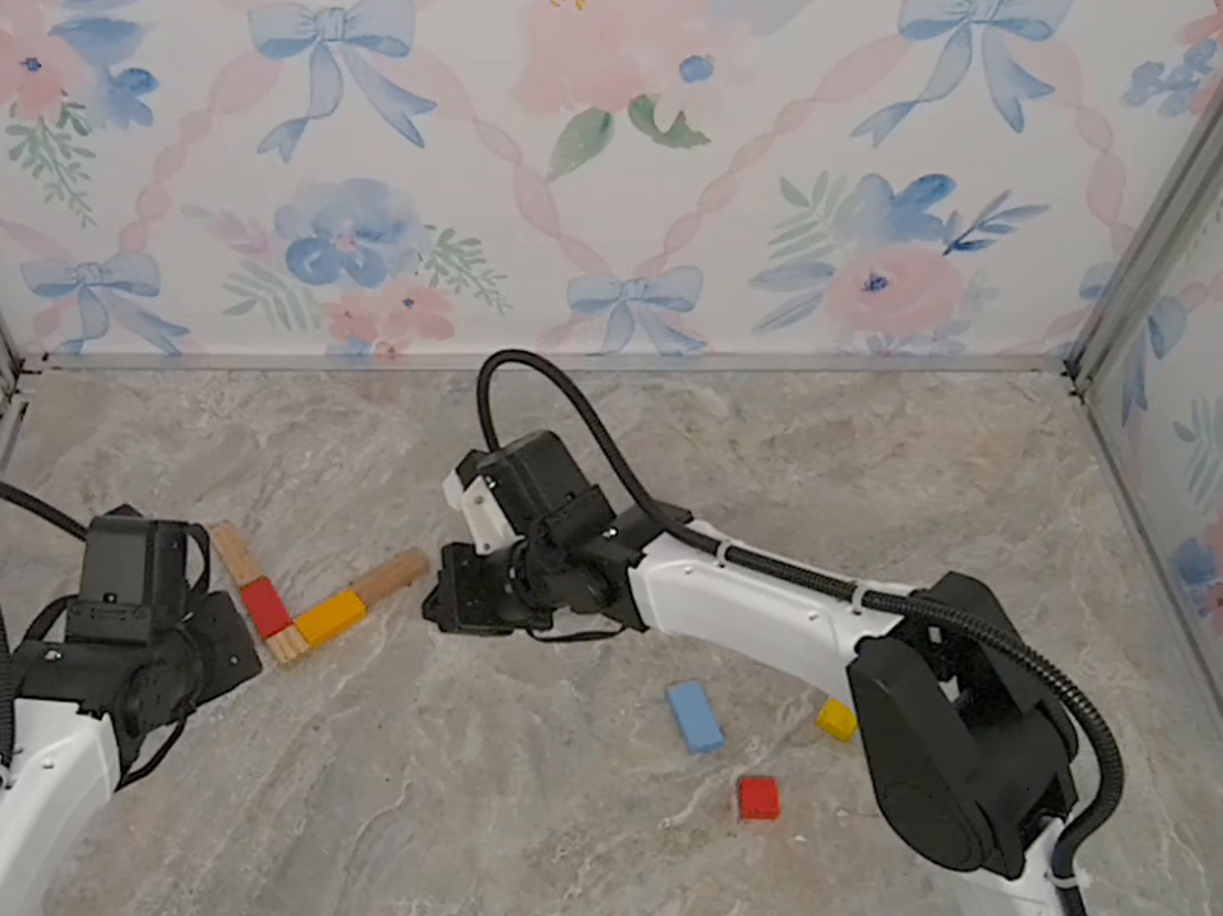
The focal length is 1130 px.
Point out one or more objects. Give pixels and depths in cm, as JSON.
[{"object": "yellow rectangular block", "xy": [333, 615], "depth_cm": 102.7}]
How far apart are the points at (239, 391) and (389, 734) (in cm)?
43.8
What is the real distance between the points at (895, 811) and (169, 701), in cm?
40.2
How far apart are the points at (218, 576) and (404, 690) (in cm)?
21.5
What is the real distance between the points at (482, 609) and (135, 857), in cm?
33.9
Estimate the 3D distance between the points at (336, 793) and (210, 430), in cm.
42.7
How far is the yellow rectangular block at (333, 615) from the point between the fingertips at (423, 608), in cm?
10.9
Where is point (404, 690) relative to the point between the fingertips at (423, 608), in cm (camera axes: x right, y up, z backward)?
-1.7, -7.5, -2.8
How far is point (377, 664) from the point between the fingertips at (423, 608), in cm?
8.2
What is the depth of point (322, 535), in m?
1.094
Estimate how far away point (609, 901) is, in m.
0.875
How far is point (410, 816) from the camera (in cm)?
91.9
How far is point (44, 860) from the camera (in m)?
0.523
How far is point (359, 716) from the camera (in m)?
0.974
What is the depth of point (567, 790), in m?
0.930
